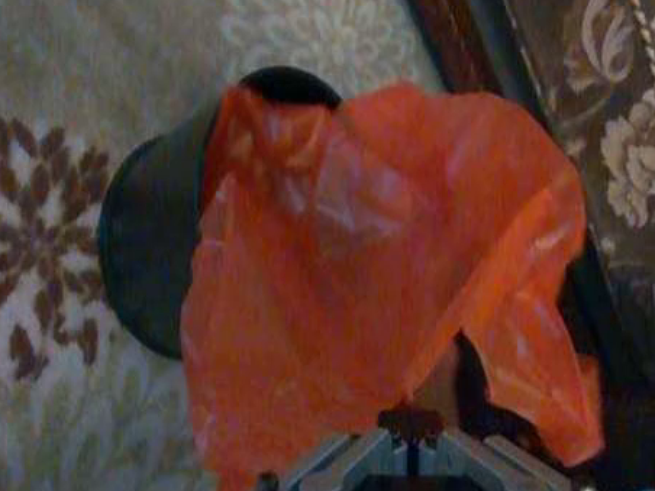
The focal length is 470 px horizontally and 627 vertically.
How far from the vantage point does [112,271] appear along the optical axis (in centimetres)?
58.1

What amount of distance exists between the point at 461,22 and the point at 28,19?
663mm

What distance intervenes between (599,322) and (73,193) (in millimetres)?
1102

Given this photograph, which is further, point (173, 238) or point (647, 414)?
point (647, 414)

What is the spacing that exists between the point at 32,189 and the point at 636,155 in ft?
2.813

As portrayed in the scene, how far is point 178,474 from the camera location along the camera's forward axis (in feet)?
2.016

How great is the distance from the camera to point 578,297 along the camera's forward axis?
42.58 inches

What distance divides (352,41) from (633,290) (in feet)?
2.175

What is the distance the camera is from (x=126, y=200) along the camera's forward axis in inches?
22.51

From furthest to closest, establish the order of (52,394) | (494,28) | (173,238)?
(494,28) → (52,394) → (173,238)

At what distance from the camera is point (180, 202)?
0.461m

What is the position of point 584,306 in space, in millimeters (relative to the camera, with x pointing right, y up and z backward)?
(635, -112, -1092)

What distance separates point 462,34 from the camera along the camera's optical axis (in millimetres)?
875

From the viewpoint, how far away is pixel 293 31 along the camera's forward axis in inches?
31.07

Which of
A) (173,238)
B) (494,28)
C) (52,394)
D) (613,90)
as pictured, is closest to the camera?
(173,238)

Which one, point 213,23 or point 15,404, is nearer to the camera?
point 15,404

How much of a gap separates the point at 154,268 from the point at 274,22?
387mm

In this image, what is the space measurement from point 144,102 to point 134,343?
0.753ft

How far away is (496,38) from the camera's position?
0.851 meters

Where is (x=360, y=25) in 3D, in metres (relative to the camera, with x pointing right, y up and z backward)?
(0.063, 0.305, -0.880)

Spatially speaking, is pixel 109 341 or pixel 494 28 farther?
pixel 494 28

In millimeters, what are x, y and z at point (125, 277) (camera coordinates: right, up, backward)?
(-230, -28, -575)

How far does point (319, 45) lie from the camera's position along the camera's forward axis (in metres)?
0.821
